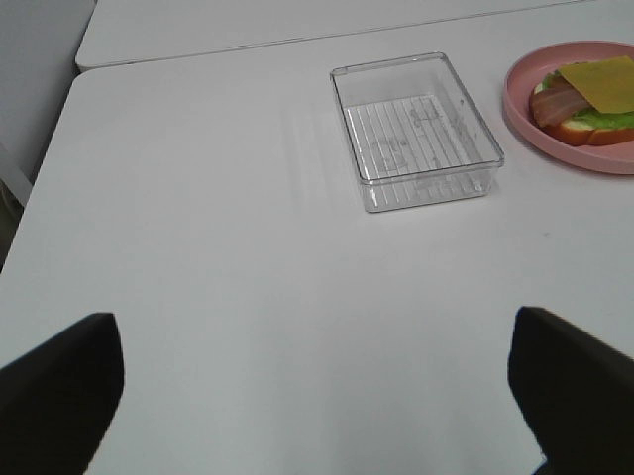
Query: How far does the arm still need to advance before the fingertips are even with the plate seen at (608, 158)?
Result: Approx. 34.7 cm
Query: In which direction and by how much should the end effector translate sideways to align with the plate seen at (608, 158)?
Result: 28.1 cm right
